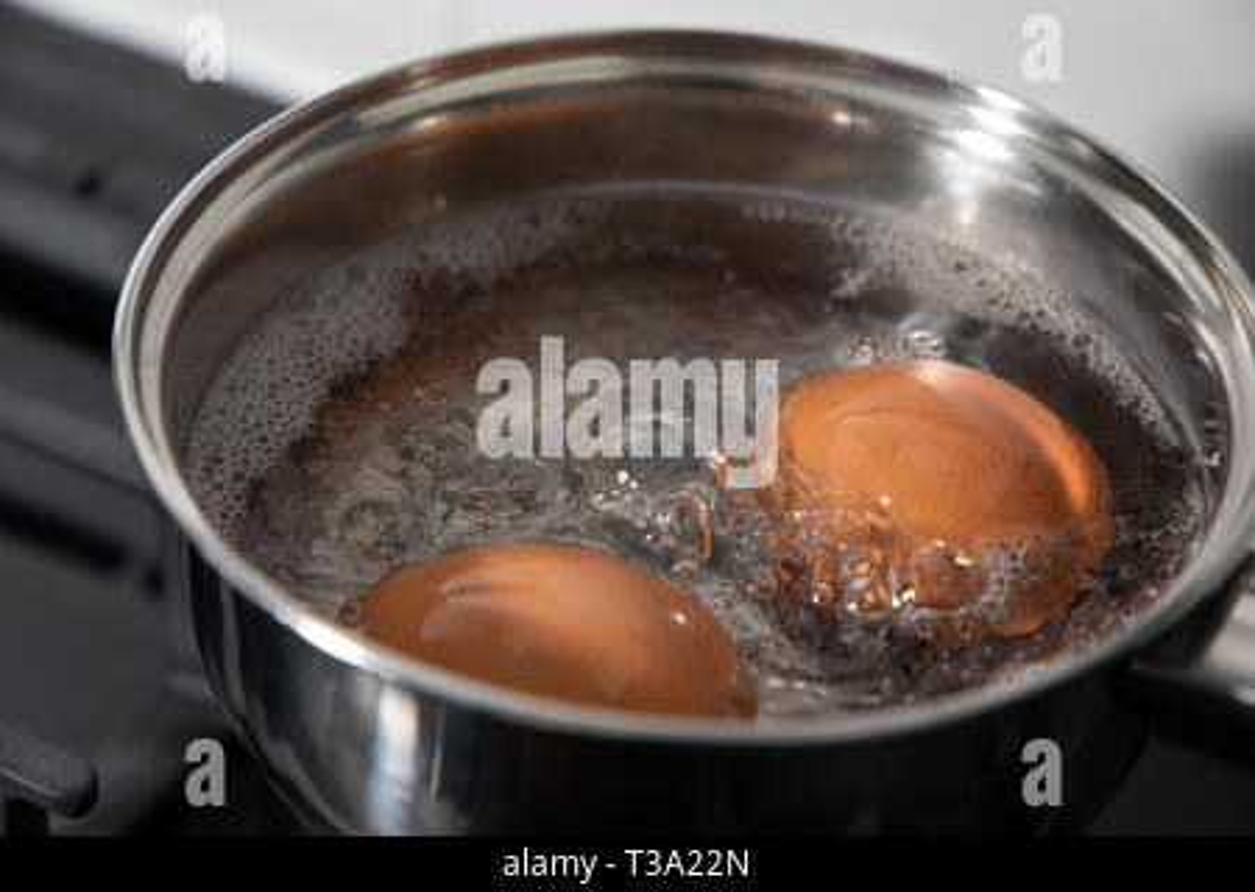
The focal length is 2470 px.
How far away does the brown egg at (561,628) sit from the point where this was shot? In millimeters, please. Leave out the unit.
339

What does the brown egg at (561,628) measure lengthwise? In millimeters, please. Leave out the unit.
54

